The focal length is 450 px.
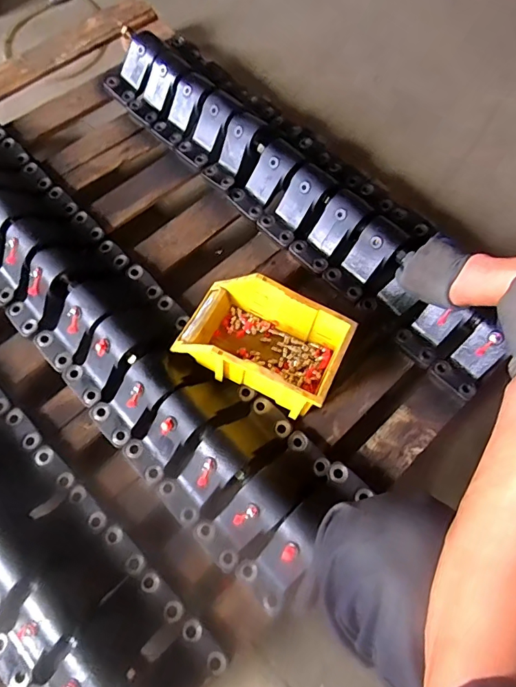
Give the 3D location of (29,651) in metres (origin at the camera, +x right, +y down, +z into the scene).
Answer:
(-0.304, 0.412, 0.606)

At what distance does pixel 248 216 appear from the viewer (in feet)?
2.881

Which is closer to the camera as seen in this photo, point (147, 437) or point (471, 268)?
point (471, 268)

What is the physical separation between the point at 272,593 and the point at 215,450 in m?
0.215

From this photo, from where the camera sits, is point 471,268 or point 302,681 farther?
point 302,681

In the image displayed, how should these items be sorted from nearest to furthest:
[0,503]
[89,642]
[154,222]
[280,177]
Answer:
[89,642], [0,503], [280,177], [154,222]

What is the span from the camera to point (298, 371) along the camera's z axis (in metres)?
0.745

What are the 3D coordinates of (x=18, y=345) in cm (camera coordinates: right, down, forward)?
(-40.9, 0.3, 77.9)

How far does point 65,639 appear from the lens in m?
0.572

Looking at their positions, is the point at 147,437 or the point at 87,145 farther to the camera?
the point at 87,145

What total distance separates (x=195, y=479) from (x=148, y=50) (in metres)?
0.880

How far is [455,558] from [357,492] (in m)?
0.366

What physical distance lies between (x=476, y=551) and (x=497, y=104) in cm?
116.1

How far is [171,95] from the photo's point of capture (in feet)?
3.122

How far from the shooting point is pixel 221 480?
25.36 inches

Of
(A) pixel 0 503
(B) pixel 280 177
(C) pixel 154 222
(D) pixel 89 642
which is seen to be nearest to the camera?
(D) pixel 89 642

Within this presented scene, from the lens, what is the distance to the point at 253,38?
130.2 cm

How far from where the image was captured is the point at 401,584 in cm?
33.9

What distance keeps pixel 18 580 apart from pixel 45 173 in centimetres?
73.3

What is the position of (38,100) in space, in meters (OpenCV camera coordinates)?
(-0.582, -0.647, 1.212)

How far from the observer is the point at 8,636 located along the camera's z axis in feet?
2.039

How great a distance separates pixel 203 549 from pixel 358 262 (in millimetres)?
537

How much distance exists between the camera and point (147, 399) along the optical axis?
2.243 feet
